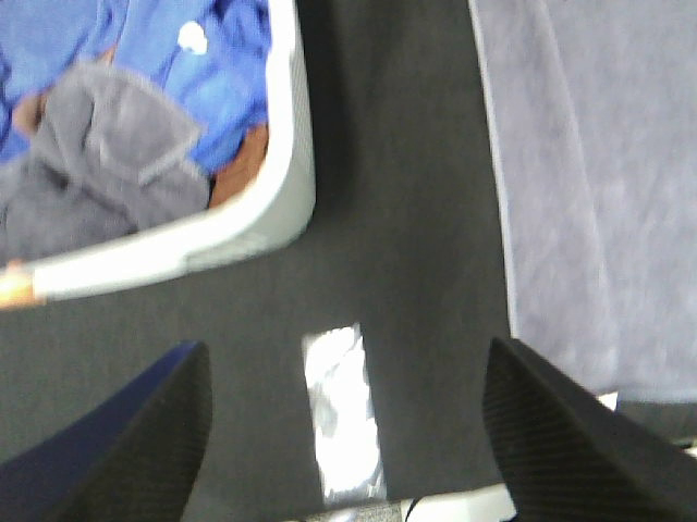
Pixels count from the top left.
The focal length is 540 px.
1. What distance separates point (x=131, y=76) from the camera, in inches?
13.9 in
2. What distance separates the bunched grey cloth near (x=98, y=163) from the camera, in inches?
13.9 in
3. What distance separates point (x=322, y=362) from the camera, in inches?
15.4 in
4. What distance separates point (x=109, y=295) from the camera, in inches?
16.1 in
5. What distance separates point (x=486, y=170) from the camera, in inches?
15.8 in
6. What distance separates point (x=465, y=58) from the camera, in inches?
16.2 in
